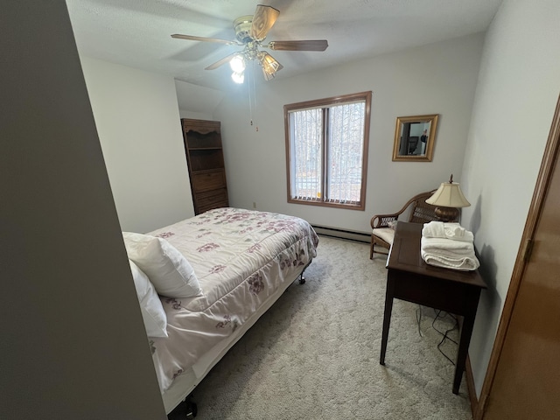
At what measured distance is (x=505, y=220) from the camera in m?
1.15

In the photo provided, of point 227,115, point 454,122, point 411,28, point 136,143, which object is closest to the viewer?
point 411,28

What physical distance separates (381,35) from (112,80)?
2993 millimetres

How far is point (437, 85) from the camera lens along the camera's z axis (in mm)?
2426

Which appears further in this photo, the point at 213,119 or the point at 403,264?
the point at 213,119

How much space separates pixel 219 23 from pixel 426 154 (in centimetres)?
257

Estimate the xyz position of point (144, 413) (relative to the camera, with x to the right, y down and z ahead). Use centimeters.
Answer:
(-41, 61, 66)

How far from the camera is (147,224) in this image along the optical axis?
305 cm

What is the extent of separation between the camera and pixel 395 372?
4.71 feet

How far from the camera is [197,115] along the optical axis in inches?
160

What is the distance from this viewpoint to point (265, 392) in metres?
1.35

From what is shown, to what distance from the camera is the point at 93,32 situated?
6.33 ft

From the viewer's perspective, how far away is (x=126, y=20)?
1.80m

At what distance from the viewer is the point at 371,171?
118 inches

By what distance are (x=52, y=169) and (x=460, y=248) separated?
65.5 inches

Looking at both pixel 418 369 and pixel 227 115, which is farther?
pixel 227 115

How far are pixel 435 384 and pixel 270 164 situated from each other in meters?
3.31

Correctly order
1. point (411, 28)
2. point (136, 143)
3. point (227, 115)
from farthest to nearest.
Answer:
point (227, 115)
point (136, 143)
point (411, 28)

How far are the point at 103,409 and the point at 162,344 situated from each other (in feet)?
1.66

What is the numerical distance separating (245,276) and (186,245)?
70 cm

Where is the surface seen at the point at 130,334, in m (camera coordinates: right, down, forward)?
(-0.42, 0.35, 0.61)

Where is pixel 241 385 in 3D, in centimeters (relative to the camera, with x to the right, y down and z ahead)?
(-25, 112, 139)

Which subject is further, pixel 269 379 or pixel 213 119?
pixel 213 119
